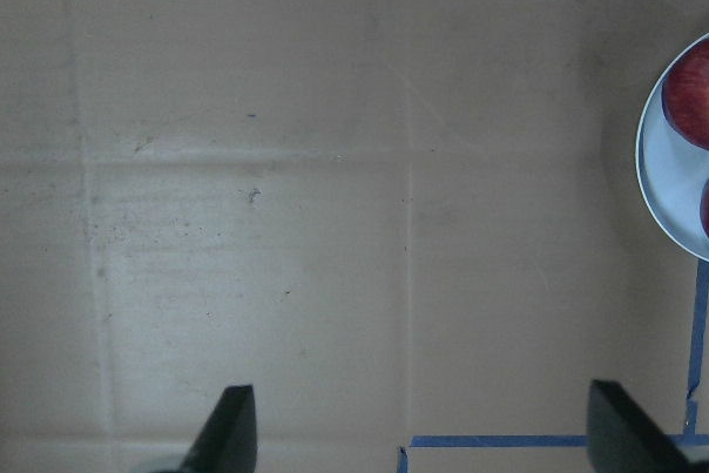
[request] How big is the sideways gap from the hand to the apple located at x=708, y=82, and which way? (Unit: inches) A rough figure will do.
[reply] Right by 8 in.
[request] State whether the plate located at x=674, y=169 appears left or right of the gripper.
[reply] Right.
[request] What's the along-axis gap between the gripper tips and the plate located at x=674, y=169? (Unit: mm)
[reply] 256 mm.
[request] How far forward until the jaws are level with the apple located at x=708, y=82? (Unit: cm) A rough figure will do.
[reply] 19 cm.
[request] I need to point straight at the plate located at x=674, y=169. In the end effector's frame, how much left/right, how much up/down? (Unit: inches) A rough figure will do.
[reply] Right by 8 in / up by 2 in.
